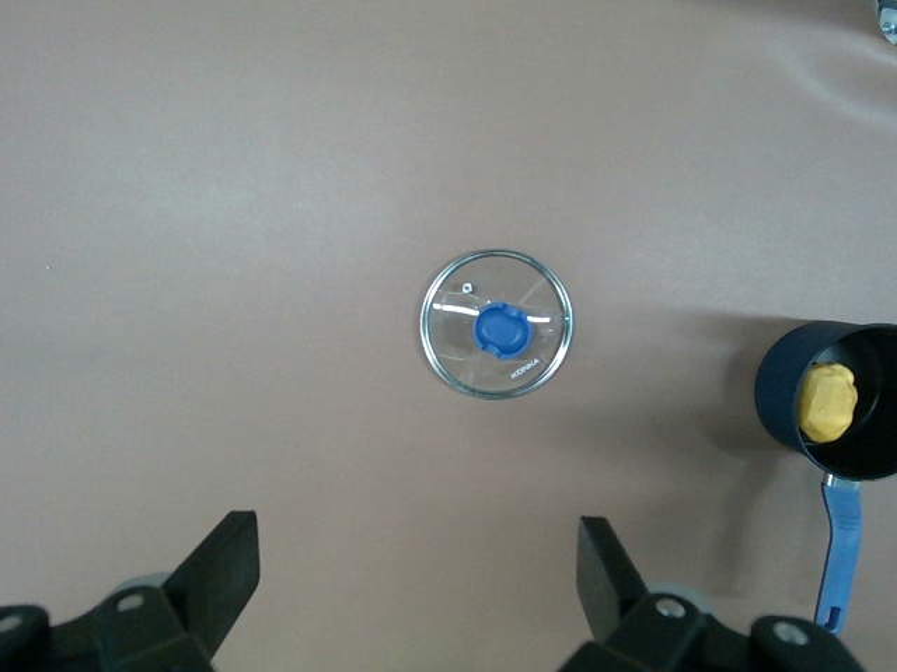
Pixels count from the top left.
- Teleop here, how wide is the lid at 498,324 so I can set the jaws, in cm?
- I'd say 17.4 cm.
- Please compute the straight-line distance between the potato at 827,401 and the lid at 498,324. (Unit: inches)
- Roughly 14.9 in in a straight line.
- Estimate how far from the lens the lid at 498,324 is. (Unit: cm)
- 57.7 cm, roughly.
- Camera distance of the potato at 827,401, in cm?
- It's about 59.9 cm away.
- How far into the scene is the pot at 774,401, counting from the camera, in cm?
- The camera is 60.5 cm from the pot at 774,401.
